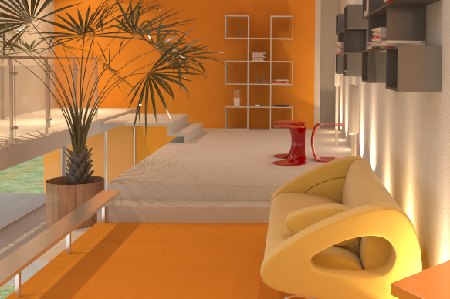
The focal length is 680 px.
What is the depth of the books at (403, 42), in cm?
414.2
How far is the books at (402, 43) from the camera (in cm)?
413.0
